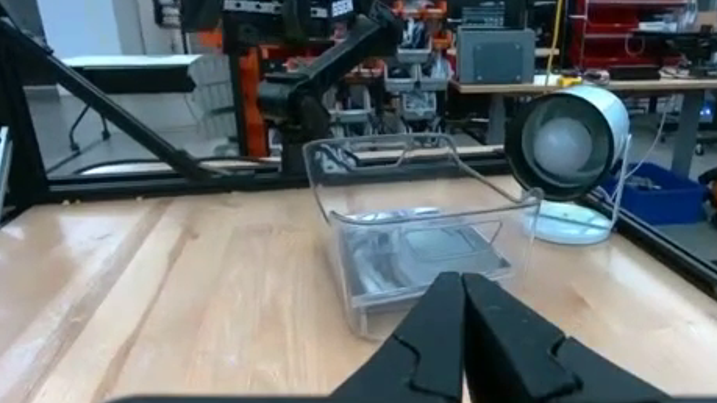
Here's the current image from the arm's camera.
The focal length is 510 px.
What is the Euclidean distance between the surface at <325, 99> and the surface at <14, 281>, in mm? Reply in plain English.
A straight line from the surface at <325, 99> to the surface at <14, 281> would be 444 mm long.
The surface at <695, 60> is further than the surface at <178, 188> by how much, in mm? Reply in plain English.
From the camera, the surface at <695, 60> is more distant than the surface at <178, 188> by 2314 mm.
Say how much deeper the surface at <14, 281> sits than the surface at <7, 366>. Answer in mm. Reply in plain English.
Compared with the surface at <7, 366>, the surface at <14, 281> is farther from the lens by 127 mm.
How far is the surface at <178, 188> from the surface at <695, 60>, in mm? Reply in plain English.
The distance from the surface at <178, 188> to the surface at <695, 60> is 3475 mm.
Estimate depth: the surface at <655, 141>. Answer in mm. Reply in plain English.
The surface at <655, 141> has a depth from the camera of 3140 mm.
